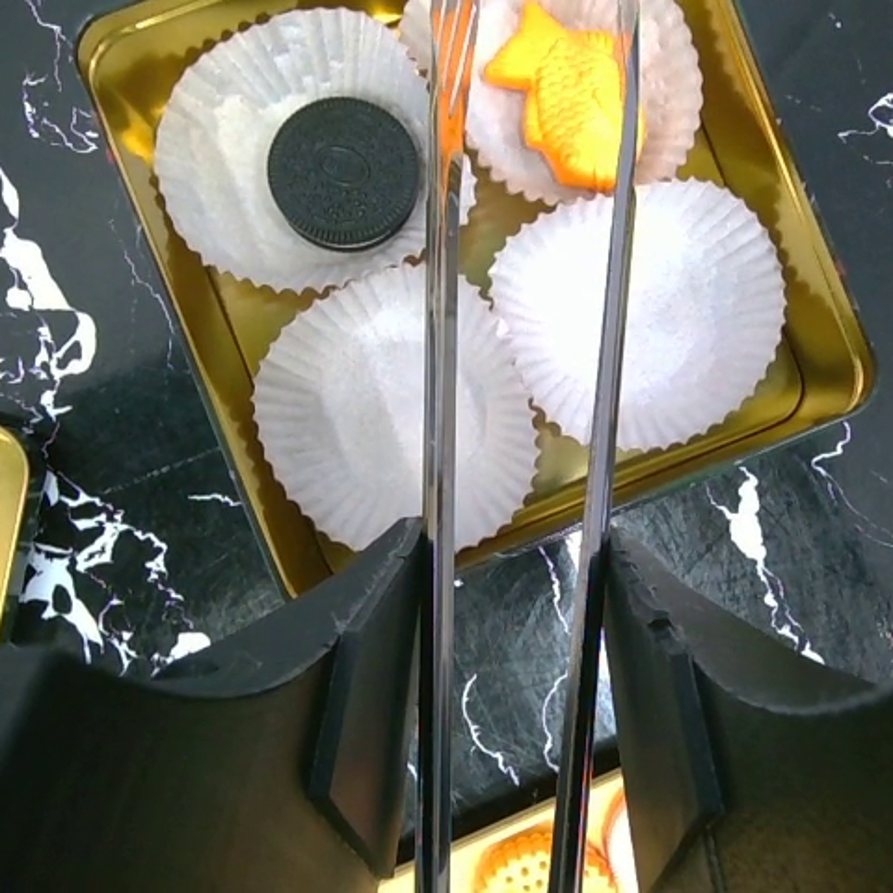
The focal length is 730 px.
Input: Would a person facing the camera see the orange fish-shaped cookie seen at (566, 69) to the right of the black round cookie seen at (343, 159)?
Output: No
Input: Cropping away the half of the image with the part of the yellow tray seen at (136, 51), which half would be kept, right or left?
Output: Right
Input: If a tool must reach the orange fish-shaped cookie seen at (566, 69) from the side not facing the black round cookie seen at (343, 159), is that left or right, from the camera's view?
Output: Right
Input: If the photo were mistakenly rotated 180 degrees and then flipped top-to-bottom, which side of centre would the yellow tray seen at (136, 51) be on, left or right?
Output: Right
